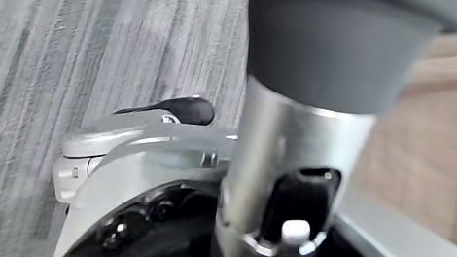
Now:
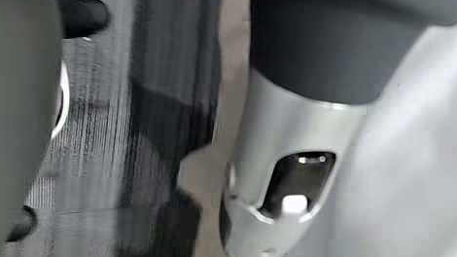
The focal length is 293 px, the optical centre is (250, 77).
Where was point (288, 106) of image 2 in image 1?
moved
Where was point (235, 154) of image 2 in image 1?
on the gripper
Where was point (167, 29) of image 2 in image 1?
hidden
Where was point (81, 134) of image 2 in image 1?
hidden
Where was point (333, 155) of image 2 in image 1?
on the gripper
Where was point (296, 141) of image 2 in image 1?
moved
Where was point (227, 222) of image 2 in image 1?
on the gripper
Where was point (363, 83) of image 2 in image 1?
on the gripper
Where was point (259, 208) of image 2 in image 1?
on the gripper
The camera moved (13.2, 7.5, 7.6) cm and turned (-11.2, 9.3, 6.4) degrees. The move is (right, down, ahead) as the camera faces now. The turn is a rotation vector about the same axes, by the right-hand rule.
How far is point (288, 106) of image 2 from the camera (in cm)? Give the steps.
Same point in image 1: it moved, so can't triangulate
Depth by eye ≈ 6.5 cm
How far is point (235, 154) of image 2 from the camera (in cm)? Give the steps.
Same point in image 1: it moves with the camera, so can't triangulate
Depth by eye ≈ 8.0 cm
